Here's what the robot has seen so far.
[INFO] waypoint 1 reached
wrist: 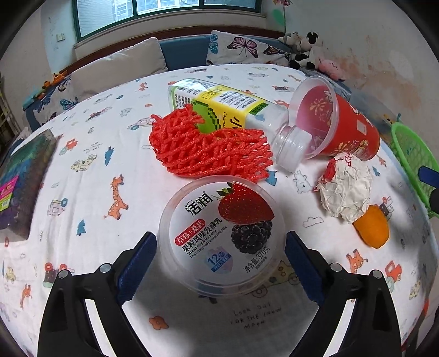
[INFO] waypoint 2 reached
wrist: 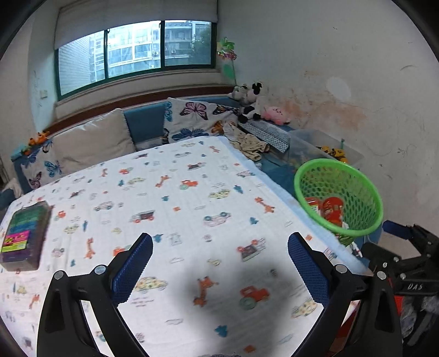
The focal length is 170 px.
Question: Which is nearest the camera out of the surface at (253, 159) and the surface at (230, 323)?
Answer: surface at (230, 323)

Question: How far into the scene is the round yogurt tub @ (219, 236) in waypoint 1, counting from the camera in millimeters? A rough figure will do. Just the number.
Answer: 106

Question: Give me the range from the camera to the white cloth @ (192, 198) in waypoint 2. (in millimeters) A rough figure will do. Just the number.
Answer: 366

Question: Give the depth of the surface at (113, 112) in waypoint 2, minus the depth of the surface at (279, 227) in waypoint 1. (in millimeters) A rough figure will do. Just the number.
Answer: 808

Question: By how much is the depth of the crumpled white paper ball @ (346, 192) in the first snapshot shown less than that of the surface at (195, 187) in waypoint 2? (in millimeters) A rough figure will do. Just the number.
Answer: 291

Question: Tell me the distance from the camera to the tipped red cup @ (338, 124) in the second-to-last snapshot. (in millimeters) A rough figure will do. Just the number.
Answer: 113

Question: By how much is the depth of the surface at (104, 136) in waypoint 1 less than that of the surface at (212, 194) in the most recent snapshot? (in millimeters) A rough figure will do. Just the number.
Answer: 178

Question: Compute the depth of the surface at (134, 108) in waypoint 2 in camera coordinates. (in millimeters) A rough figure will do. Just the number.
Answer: 1059

